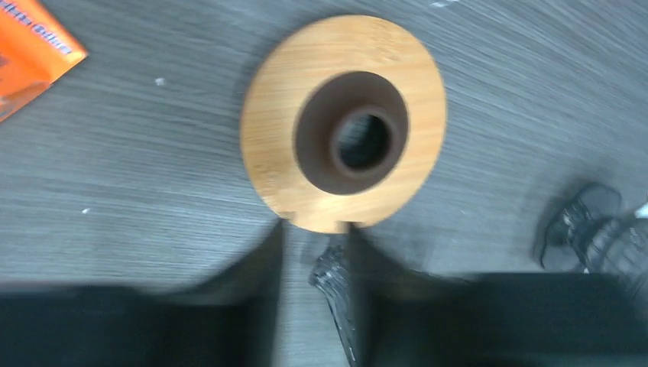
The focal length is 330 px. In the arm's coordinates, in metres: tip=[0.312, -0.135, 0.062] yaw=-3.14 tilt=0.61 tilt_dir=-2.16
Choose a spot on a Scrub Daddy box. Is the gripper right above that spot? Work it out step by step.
Scrub Daddy box: at (41, 51)
Where the gripper would land: (291, 193)
Error right in the image ≈ -0.098 m
Error up in the image ≈ 0.072 m
Image right, in the arm's axes = (cos(yaw), sin(yaw)) = (cos(-3.14), sin(-3.14)) = (-1.000, -0.002)
Image up, in the arm's axes = (-sin(yaw), cos(yaw)) = (0.002, -1.000)
Move = error right × image right + error up × image up = -0.098 × (-1.000, -0.002) + 0.072 × (0.002, -1.000) = (0.098, -0.072) m
Goal = tip + move = (0.312, -0.135) + (0.098, -0.072) = (0.410, -0.207) m
Length of the move = √(0.098² + (-0.072)²) = 0.122 m
Lined up (within 0.02 m)? 0.122 ≥ 0.02, so no
